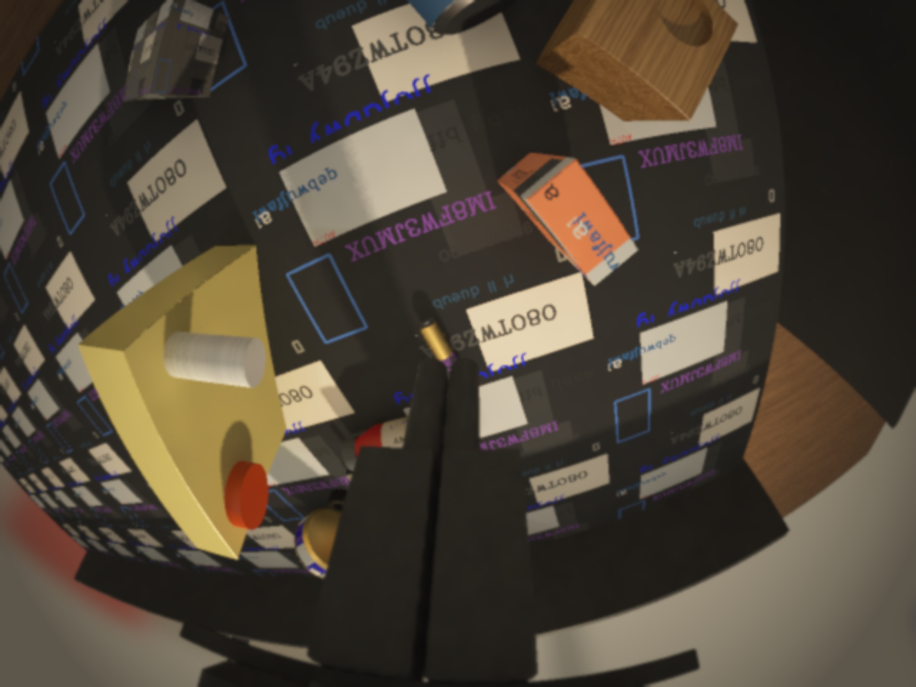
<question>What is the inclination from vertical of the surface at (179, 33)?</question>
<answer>Approximately 0°</answer>
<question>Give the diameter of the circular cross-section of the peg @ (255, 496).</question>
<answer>Approximately 51 mm</answer>
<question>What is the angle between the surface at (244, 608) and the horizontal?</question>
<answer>Approximately 90°</answer>
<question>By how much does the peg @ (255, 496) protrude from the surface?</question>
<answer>Approximately 13 mm</answer>
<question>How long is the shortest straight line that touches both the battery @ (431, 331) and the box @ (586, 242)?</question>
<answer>Approximately 98 mm</answer>
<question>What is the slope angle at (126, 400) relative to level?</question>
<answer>Approximately 0°</answer>
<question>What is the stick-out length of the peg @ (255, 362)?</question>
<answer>Approximately 50 mm</answer>
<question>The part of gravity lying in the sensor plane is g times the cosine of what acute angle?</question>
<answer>Approximately 59°</answer>
